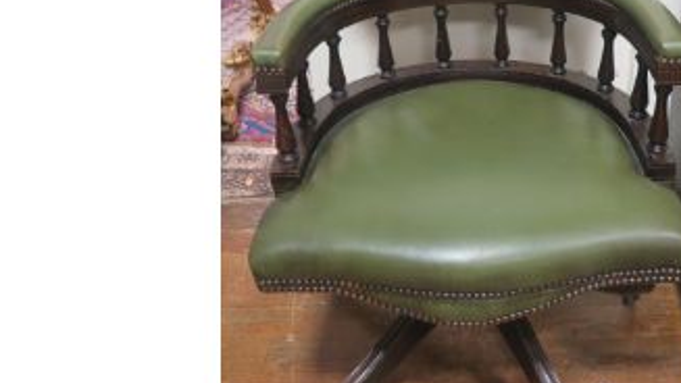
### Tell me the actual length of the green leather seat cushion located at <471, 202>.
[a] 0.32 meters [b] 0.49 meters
[b] 0.49 meters

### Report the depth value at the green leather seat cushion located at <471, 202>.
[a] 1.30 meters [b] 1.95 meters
[a] 1.30 meters

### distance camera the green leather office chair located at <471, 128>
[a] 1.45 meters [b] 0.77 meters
[a] 1.45 meters

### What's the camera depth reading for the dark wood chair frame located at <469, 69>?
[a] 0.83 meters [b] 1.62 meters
[b] 1.62 meters

